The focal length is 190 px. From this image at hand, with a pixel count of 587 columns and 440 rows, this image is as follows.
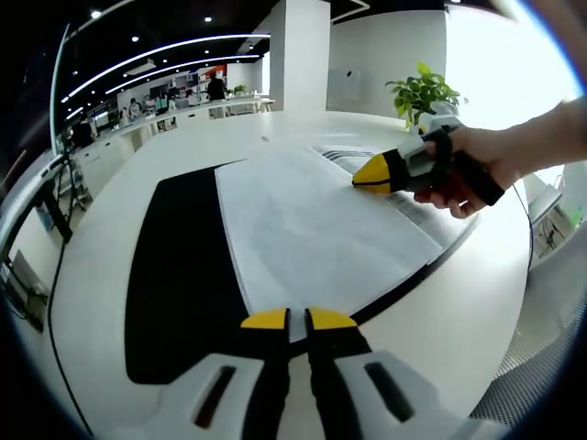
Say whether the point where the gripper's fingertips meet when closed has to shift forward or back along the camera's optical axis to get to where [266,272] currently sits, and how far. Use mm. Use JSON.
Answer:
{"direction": "forward", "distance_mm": 32}

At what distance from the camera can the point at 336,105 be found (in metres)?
3.17

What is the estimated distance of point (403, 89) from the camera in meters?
0.64

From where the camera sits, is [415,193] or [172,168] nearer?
[415,193]

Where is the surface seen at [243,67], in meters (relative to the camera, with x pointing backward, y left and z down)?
(-4.990, 1.828, -5.336)

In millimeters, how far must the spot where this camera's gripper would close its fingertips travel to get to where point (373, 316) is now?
54

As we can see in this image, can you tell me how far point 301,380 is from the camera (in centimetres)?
8.6

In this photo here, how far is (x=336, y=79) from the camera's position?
2.87 metres

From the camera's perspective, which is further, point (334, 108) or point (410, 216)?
point (334, 108)

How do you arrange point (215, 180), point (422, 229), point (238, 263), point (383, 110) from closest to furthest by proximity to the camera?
point (238, 263) → point (422, 229) → point (215, 180) → point (383, 110)

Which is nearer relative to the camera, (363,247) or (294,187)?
(363,247)

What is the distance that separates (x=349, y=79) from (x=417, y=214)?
138.91 inches

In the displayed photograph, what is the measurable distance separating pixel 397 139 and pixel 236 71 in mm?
7003

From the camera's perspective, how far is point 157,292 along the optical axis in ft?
0.41

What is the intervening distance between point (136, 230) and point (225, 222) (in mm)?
128

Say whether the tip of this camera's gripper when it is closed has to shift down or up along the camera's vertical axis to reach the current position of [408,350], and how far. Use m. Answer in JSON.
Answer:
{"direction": "down", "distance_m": 0.032}

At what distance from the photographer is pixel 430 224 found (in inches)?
7.34

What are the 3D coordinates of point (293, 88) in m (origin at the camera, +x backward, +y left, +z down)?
(-2.343, 0.043, -1.922)

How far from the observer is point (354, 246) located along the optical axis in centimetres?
16.7

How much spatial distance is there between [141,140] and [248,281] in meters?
3.27

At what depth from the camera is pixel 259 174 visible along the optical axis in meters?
0.28

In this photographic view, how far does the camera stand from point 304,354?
0.10 meters

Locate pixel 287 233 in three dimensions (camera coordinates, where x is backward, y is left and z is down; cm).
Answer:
(-18.3, 0.8, 1.2)

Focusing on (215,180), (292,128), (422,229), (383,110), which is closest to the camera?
(422,229)

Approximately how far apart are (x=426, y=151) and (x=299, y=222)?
0.16m

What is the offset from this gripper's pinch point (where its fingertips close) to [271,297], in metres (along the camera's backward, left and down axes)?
(-0.015, 0.021, -0.003)

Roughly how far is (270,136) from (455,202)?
458mm
